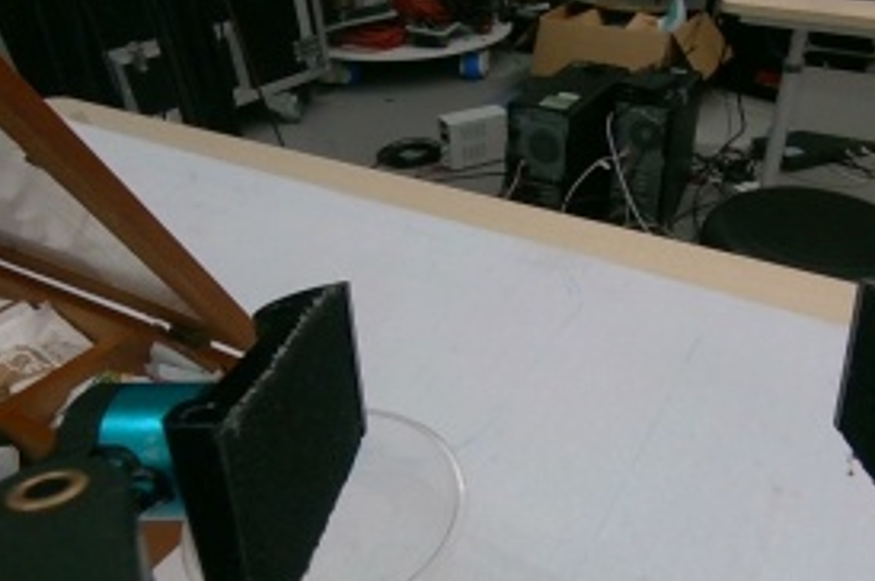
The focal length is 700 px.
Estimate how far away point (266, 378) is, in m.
0.079
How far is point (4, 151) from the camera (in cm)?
21.5
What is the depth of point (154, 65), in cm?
169.9
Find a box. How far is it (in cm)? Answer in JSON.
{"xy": [589, 30], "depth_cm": 256.3}
